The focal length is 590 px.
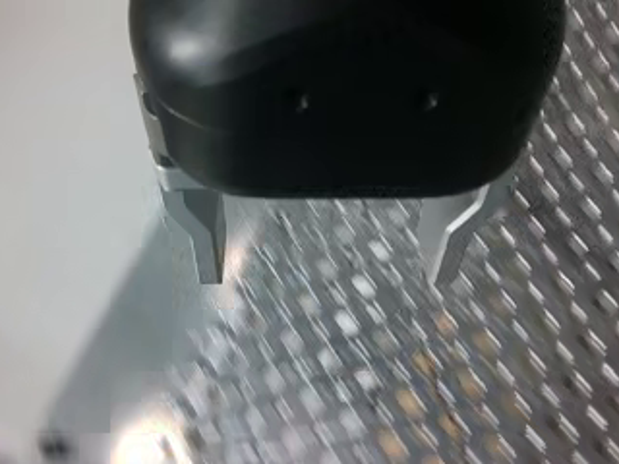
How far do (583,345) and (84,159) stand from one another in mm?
273

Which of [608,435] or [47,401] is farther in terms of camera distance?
[47,401]

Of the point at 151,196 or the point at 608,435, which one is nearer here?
the point at 608,435

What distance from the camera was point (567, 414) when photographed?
0.861 feet

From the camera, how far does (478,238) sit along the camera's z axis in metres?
0.293

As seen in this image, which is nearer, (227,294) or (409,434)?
(409,434)

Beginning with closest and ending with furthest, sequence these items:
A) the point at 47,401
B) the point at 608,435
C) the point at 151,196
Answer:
the point at 608,435 → the point at 47,401 → the point at 151,196

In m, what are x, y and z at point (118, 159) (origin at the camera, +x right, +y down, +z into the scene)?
(-0.107, -0.041, 0.326)

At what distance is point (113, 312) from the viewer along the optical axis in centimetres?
29.5

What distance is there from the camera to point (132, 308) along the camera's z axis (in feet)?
0.966

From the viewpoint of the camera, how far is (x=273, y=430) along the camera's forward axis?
10.58 inches

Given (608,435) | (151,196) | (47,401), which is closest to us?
(608,435)

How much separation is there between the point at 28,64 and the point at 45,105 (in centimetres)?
3.4

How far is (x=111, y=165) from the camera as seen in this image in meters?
0.325

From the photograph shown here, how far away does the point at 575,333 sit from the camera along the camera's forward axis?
0.274m

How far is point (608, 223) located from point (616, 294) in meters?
0.035

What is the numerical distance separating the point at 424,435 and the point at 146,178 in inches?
7.64

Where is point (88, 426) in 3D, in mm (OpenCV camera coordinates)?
(-106, 93, 275)

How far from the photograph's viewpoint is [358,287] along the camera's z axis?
0.290 m

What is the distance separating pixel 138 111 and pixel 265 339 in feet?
0.503

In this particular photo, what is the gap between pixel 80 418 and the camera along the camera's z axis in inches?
10.90

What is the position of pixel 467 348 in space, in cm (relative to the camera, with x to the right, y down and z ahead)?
(7.3, 5.4, 27.5)

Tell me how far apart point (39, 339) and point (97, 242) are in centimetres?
5.7
